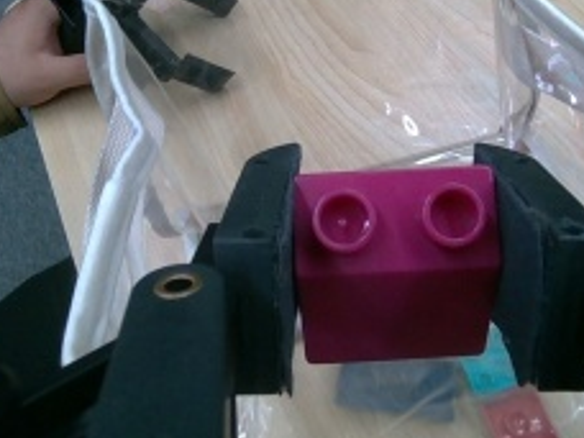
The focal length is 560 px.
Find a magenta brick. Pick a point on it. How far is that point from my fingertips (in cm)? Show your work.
Where the fingertips would meet: at (383, 181), depth: about 11.2 cm
Magenta brick: at (395, 234), depth: about 8.9 cm
Forward = object depth - fingertip depth = 8.9 - 11.2 = -2.3 cm
Right of the fingertips: about 0.0 cm
Down from the fingertips: about 0.7 cm
Straight-line distance = sqrt(forward^2 + right^2 + down^2) = sqrt((-2.3)^2 + 0.0^2 + 0.7^2) = 2.4 cm
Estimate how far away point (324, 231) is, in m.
0.089
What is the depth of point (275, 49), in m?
0.446
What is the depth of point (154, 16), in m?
0.474
